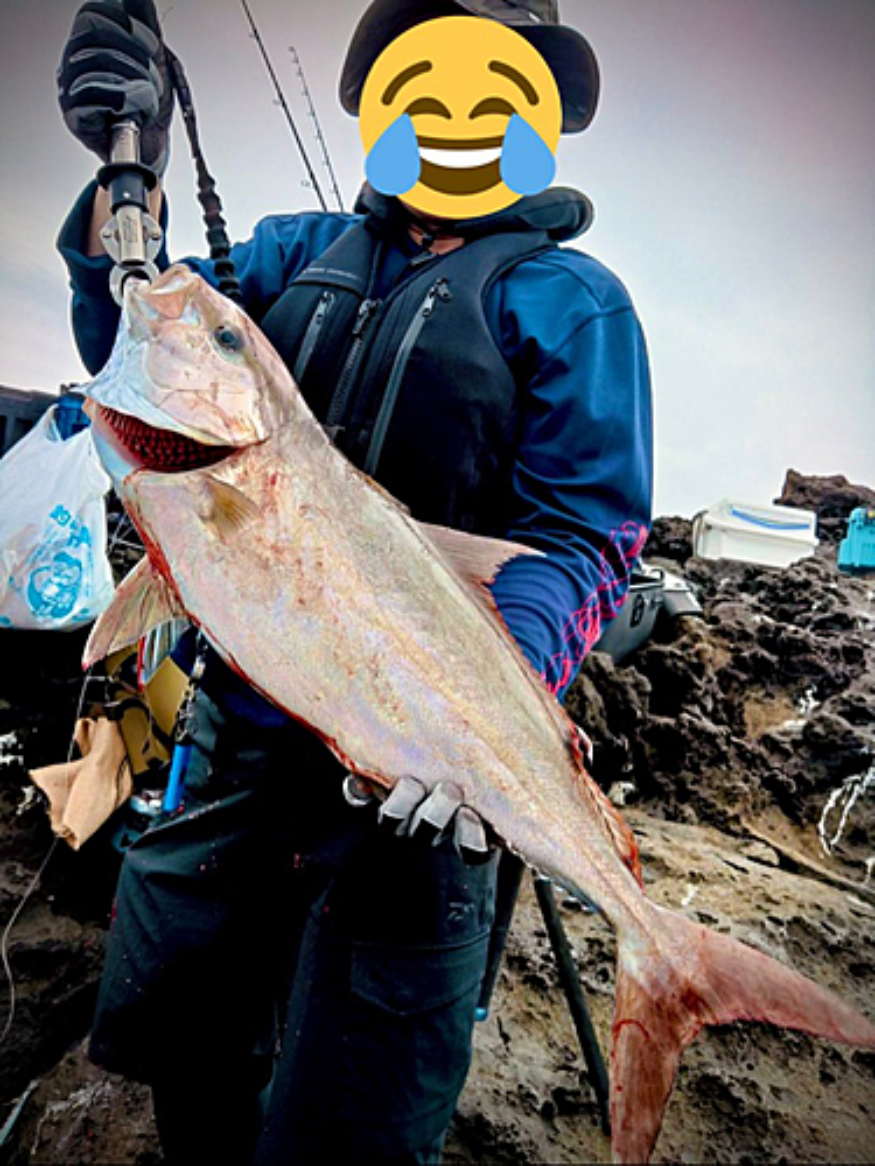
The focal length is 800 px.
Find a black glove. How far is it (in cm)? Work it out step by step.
Location: (425, 815)
Edge pixels: (344, 782), (493, 847)
Size in pixels = √((493 - 344)² + (847 - 782)²) = 163 px
Real size ≈ 12.0 cm
Depth = focal length · real size / size in pixels = 800 · 12.0 / 163 = 58.9 cm
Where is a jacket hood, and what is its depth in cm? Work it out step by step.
Location: (514, 218)
Edge pixels: (355, 211), (591, 215)
Size in pixels = √((591 - 355)² + (215 - 211)²) = 236 px
Real size ≈ 25.6 cm
Depth = focal length · real size / size in pixels = 800 · 25.6 / 236 = 86.8 cm
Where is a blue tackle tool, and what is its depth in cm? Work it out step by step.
Location: (183, 738)
Edge pixels: (169, 812), (201, 640)
Size in pixels = √((201 - 169)² + (812 - 640)²) = 175 px
Real size ≈ 20.6 cm
Depth = focal length · real size / size in pixels = 800 · 20.6 / 175 = 94.2 cm
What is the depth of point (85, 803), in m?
1.186
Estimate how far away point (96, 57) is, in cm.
80.3
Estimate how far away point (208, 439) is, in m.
0.603
